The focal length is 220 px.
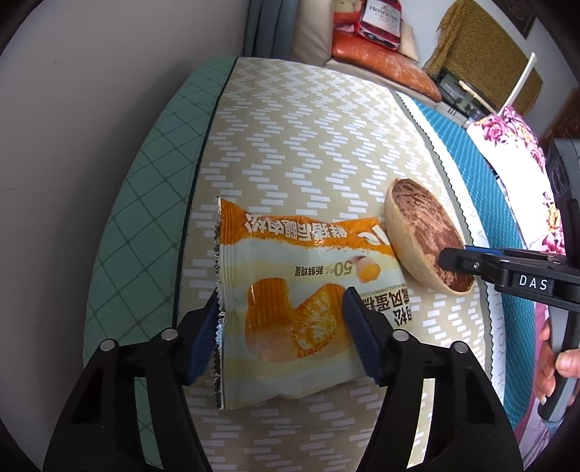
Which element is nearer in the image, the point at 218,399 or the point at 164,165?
the point at 218,399

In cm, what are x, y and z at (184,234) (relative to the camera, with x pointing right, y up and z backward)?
(-6.8, 0.2, -14.2)

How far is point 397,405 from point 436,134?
397mm

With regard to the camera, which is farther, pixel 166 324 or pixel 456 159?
pixel 456 159

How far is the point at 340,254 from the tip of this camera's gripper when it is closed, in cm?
4.3

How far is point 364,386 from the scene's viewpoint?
116mm

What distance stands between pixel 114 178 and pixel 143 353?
23.2 centimetres

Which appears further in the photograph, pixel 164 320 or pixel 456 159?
pixel 456 159

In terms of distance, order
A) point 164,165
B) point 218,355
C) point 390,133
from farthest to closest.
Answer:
point 390,133
point 164,165
point 218,355

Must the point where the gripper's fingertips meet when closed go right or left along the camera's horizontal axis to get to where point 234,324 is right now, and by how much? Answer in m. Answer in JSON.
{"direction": "left", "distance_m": 0.022}

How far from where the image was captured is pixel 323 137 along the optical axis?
0.685 feet

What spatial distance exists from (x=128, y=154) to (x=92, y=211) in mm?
94

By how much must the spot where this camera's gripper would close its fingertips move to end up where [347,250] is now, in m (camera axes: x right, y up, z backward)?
(0.040, 0.026, -0.004)

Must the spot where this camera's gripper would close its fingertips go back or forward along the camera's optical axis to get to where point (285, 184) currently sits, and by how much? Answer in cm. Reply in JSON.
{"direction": "forward", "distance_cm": 4.3}

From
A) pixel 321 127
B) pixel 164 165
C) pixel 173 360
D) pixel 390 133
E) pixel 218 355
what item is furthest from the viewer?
pixel 390 133

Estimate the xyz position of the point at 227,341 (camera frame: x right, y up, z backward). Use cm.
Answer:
(-2.5, -4.7, -9.0)

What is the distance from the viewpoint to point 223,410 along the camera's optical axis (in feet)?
0.318

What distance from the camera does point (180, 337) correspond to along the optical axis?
0.236 ft

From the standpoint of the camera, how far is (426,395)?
0.115m

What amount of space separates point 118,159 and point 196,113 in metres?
0.113

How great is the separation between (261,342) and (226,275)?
0.117 feet

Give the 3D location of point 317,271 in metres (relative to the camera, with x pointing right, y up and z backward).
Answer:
(0.019, -0.020, -0.126)

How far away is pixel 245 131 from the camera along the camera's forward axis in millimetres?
194

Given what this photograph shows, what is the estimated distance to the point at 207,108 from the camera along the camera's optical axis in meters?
0.203

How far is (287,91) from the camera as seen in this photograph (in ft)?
0.788

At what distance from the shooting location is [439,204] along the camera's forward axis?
17.0 centimetres

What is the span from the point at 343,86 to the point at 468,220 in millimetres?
265
